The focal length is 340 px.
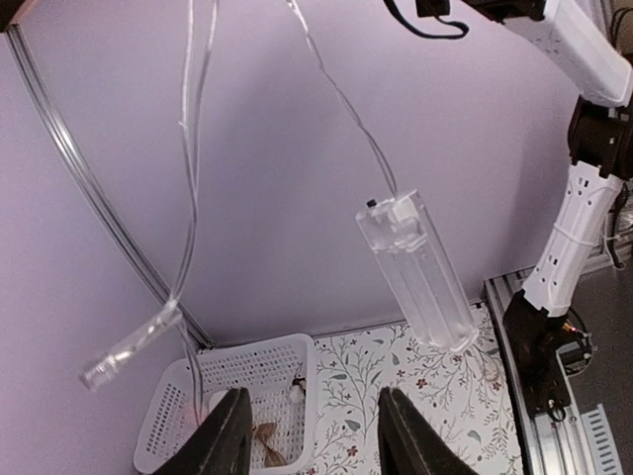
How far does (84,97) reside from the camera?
54.2cm

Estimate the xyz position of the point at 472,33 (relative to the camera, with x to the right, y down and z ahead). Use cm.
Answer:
(23.8, -30.0, 40.7)

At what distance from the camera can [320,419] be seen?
0.53 m

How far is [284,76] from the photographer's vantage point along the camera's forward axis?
1.609ft

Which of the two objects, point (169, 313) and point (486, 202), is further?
point (169, 313)

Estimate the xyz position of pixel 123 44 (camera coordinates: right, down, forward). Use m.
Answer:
(-0.346, -0.344, 0.479)

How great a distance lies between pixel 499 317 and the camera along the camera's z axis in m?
0.55

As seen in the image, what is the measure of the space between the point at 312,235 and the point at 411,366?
0.31 metres

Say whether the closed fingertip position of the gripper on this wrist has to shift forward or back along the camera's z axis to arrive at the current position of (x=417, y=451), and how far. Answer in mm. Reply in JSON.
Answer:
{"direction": "back", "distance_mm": 33}

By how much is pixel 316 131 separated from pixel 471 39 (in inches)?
11.47

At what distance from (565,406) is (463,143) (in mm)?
445

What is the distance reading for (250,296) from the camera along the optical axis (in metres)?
0.76

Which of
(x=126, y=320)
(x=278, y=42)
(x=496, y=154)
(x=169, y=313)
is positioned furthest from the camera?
(x=169, y=313)

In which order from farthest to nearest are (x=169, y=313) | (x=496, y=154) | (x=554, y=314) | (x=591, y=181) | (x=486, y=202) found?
(x=169, y=313), (x=486, y=202), (x=496, y=154), (x=554, y=314), (x=591, y=181)

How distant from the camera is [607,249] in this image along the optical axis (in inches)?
20.17

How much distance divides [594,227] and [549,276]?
0.281ft

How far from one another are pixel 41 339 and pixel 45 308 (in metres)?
0.06

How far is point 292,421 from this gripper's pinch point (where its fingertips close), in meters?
0.54

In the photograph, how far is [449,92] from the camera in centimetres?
46.4

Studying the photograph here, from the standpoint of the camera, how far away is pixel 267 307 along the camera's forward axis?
2.522ft

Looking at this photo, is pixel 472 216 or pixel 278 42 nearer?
pixel 278 42

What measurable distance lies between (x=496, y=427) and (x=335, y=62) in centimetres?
60.1

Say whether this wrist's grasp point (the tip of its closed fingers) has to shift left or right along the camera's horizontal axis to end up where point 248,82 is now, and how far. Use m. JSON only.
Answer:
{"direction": "left", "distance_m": 0.105}

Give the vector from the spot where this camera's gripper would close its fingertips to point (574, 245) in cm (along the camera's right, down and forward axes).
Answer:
(31.1, -3.7, 22.7)

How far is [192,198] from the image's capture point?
63.7cm

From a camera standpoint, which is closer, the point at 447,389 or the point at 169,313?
the point at 447,389

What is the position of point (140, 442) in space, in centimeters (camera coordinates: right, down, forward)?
(-31.7, 38.4, 48.1)
